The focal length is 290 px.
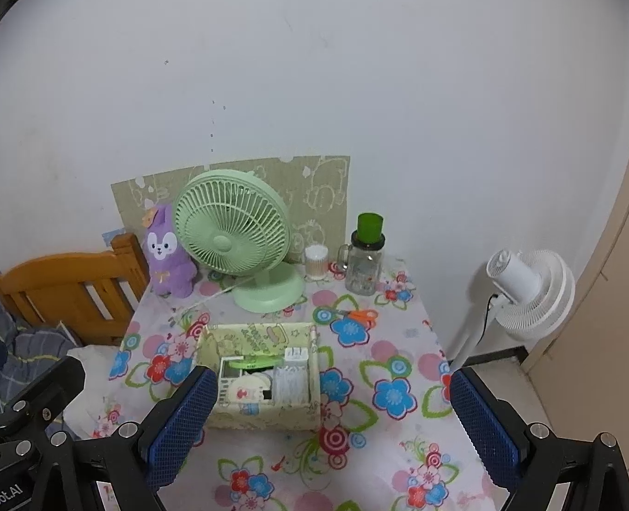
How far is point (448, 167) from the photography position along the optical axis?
62.8 cm

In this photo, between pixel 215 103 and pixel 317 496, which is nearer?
pixel 317 496

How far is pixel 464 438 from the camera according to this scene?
14.01 inches

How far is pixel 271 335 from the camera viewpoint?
1.537ft

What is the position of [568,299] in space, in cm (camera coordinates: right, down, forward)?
(67.0, 9.2, 52.4)

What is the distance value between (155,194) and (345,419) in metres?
0.649

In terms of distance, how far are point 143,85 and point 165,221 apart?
33.4 cm

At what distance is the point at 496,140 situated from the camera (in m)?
0.579

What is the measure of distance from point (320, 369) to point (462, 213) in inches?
22.00

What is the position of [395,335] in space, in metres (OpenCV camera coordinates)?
(0.167, 0.163, 0.552)

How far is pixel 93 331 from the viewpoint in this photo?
2.660 ft

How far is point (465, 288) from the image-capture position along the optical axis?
87.3cm

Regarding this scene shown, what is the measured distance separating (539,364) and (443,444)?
1186mm

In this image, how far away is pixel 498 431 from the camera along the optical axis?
5.8 centimetres

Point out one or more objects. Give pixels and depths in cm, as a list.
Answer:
- white floor fan (534, 295): 61.4 cm
- pale yellow patterned box (261, 418): 35.1 cm
- green desk fan (233, 230): 44.1 cm

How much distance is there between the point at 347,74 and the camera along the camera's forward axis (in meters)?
0.501

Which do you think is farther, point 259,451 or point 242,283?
point 242,283
